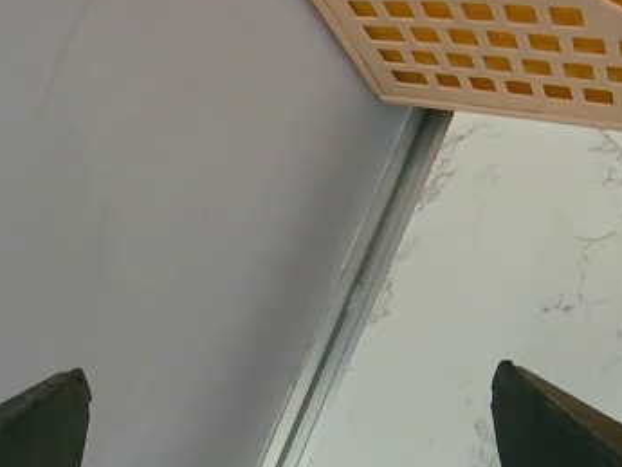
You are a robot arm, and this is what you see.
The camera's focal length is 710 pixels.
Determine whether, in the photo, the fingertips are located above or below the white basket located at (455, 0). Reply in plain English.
The fingertips appear below the white basket located at (455, 0) in the photo.
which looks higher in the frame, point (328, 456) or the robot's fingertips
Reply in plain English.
In the frame, the robot's fingertips appear higher than point (328, 456).
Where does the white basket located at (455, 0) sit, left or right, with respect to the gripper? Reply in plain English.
Right, judging by the image.
